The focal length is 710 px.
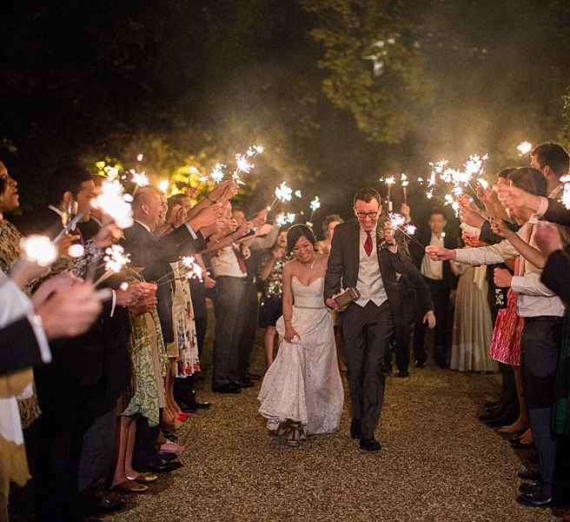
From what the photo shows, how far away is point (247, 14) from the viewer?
738 inches

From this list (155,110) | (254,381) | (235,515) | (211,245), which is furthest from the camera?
(155,110)

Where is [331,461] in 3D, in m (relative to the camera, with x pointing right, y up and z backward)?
(0.41, -1.78, -6.36)

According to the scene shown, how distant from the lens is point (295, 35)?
2145cm

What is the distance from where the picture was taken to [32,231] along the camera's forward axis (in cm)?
464

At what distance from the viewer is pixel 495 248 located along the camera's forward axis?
21.2ft

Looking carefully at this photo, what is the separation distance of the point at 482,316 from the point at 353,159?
15.1 meters

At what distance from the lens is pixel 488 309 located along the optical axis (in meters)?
10.8

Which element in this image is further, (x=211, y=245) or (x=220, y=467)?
(x=211, y=245)

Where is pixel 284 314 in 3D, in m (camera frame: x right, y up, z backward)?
(0.00, -0.56, -7.49)

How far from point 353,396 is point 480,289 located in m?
4.28

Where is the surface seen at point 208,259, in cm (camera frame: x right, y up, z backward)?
(-101, 2, -951)

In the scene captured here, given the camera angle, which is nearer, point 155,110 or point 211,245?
point 211,245

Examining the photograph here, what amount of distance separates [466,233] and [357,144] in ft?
59.1

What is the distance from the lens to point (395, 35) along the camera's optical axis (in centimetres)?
2030

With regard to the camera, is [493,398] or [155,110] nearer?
[493,398]

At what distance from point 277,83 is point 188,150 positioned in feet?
14.1

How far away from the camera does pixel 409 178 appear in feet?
65.0

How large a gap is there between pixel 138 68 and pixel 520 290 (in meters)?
11.9

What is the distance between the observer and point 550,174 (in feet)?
20.3

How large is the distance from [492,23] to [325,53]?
7.02 metres

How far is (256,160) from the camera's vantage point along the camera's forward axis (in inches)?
867

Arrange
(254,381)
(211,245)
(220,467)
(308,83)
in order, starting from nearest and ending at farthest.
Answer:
(220,467) < (211,245) < (254,381) < (308,83)
